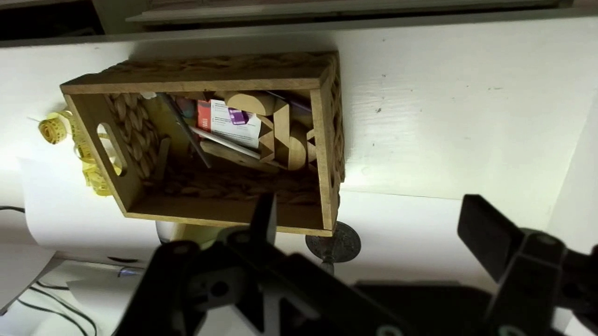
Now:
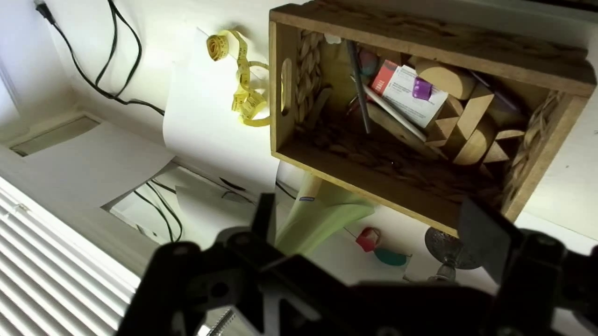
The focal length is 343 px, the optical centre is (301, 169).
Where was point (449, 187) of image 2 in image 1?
[291, 192]
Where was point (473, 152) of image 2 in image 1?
[298, 156]
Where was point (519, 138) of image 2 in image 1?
hidden
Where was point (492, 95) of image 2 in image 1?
[288, 105]
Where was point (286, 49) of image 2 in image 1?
[96, 115]
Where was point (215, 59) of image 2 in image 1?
[53, 142]
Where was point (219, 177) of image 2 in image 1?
[107, 257]
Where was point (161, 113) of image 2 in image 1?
[22, 211]
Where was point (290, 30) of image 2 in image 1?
[94, 97]
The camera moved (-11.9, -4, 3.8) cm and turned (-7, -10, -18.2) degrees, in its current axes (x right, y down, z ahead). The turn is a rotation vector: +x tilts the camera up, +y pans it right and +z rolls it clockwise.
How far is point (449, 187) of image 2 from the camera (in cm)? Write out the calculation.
Match in image 1: (291, 192)
Lens distortion: small
With the camera's turn undone = (291, 192) rotated by (7, 10, 18.2) degrees = (350, 156)
Disparity in x = 350 − 449 = -99 px
Pixels from centre = 350 − 301 = 49 px
Depth = (focal length × move right − pixels from centre × move ahead) / disparity = (343 × (-11.9) − 49 × 3.8) / (-99) = (-4081.7 − 186.2) / (-99) = -4267.9 / (-99) = 43.1 cm
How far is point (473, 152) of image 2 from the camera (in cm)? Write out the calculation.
Match in image 1: (298, 156)
Lens distortion: small
With the camera's turn undone = (298, 156) rotated by (7, 10, 18.2) degrees = (369, 123)
Disparity in x = 369 − 473 = -104 px
Pixels from centre = 369 − 301 = 68 px
Depth = (focal length × move right − pixels from centre × move ahead) / disparity = (343 × (-11.9) − 68 × 3.8) / (-104) = (-4081.7 − 258.4) / (-104) = -4340.1 / (-104) = 41.7 cm
